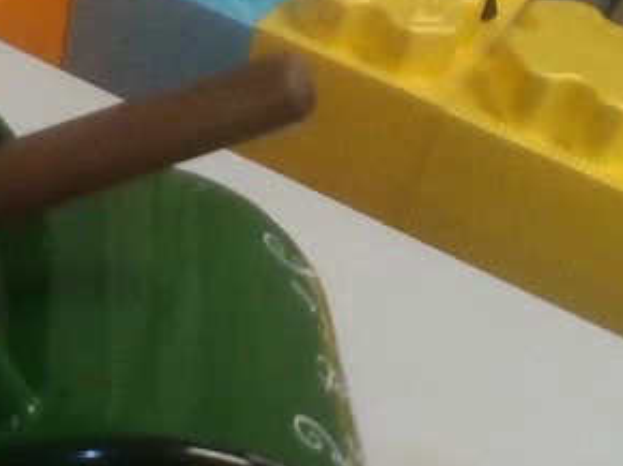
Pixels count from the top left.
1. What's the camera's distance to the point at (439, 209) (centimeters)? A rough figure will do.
Around 95 cm
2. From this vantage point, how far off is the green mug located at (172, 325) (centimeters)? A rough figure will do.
Around 17 cm
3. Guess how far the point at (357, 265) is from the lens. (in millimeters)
Around 604 mm
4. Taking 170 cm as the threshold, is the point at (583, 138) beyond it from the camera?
No
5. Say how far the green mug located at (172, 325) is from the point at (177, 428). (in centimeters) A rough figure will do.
Around 2 cm
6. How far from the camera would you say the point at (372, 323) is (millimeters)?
Around 576 mm
